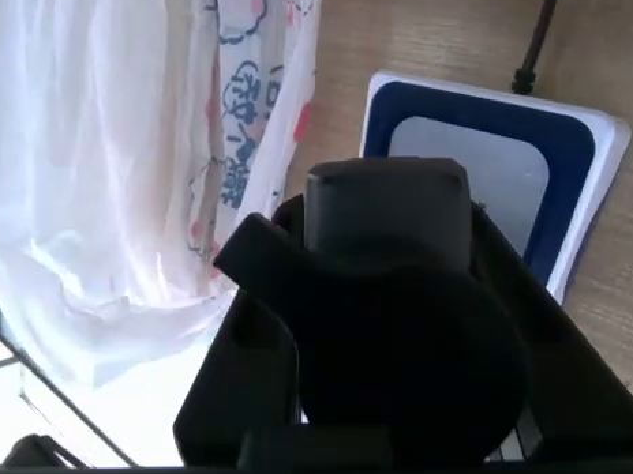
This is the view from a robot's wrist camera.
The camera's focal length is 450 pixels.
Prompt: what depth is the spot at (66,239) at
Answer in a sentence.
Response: The spot at (66,239) has a depth from the camera of 12.8 inches.

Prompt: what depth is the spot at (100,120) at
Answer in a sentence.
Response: The spot at (100,120) has a depth from the camera of 12.5 inches.

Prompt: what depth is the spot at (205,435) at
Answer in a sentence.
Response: The spot at (205,435) has a depth from the camera of 2.8 inches.

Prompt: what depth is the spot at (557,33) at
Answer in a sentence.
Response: The spot at (557,33) has a depth from the camera of 7.8 inches.

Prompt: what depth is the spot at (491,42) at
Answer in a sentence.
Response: The spot at (491,42) has a depth from the camera of 8.5 inches.

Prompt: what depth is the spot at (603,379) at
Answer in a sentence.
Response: The spot at (603,379) has a depth from the camera of 2.9 inches.

